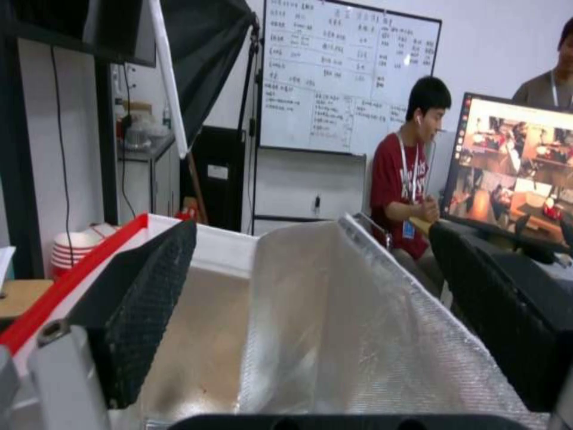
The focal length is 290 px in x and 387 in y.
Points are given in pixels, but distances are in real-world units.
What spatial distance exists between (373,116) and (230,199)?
1410 millimetres

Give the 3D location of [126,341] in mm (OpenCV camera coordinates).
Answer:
(-42, 25, 75)

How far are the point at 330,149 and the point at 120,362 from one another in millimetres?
2581

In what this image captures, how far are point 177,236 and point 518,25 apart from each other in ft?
12.186

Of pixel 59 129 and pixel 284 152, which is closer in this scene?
pixel 59 129

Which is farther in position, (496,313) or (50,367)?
(496,313)

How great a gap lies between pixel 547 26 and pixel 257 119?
9.494ft

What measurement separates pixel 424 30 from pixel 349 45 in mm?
689

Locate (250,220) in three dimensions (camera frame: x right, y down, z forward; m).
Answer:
(-0.339, 0.032, 2.723)

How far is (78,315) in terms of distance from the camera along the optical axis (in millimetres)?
72

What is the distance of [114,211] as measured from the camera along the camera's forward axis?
118.1 cm

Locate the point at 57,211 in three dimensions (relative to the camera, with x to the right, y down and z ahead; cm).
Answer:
(-68.2, -1.0, 84.9)

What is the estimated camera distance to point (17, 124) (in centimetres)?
61.3

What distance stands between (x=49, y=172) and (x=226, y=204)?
1857 mm

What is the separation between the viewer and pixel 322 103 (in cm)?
246.1

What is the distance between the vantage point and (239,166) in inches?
102.56

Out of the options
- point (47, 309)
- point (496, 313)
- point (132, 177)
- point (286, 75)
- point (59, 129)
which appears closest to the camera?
point (496, 313)

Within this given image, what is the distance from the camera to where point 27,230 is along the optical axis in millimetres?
652

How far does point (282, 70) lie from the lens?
2343mm

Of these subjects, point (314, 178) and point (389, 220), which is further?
point (314, 178)

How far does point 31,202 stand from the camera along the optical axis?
66.1 cm

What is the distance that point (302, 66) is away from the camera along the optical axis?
7.748ft

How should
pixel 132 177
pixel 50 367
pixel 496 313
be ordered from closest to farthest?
pixel 50 367
pixel 496 313
pixel 132 177
